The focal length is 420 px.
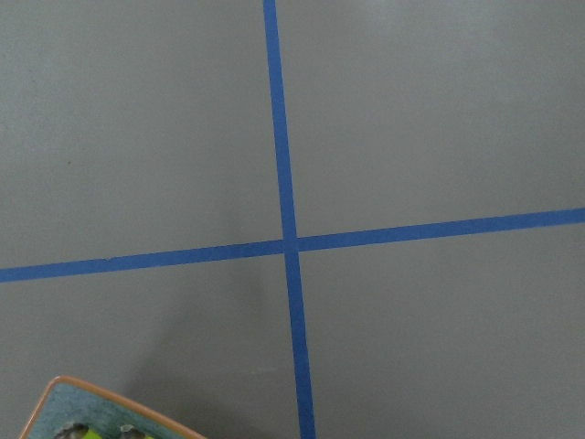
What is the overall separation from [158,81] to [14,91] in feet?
0.402

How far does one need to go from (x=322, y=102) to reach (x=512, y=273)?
7.08 inches

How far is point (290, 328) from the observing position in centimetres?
28.9

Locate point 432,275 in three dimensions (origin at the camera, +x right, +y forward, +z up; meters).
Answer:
(0.095, 0.288, -0.037)

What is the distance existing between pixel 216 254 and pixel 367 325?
11.6cm

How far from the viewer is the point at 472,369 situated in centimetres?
27.5

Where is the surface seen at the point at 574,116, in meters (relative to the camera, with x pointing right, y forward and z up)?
(0.202, 0.302, 0.075)

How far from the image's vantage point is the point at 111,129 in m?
0.331

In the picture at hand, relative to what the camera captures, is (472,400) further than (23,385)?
No

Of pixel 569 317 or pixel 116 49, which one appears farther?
pixel 116 49

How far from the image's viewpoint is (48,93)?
34.3cm

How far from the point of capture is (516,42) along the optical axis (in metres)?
0.317

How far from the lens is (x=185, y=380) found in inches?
11.34

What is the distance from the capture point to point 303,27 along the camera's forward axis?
1.098 feet

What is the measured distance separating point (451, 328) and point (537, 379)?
6.0cm

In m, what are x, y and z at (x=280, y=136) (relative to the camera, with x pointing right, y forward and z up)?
(-0.009, 0.318, 0.063)

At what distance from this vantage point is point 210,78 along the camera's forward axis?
33.3 cm

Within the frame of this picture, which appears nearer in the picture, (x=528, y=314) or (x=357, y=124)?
(x=528, y=314)

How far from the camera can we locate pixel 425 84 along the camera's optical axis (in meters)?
0.316

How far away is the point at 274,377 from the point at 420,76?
9.49 inches

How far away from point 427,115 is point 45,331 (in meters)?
0.317

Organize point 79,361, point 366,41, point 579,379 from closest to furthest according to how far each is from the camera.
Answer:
point 579,379 → point 79,361 → point 366,41

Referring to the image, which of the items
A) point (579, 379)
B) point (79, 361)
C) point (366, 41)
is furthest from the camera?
point (366, 41)
